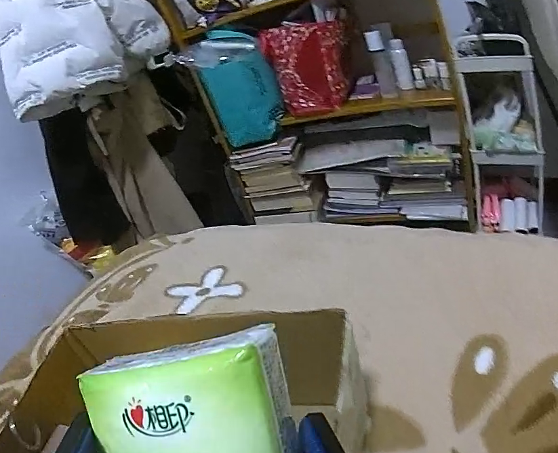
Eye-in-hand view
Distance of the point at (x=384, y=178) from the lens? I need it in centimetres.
It's 119.6 cm away.
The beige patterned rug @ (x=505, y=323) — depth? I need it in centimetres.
About 34.2 cm from the camera.
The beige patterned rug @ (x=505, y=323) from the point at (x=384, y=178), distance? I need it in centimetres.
Around 88.8 cm, point to point.
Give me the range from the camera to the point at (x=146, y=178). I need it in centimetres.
The camera is 124.2 cm from the point at (x=146, y=178).
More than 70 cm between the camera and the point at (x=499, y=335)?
no
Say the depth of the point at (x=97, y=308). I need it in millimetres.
588 mm.
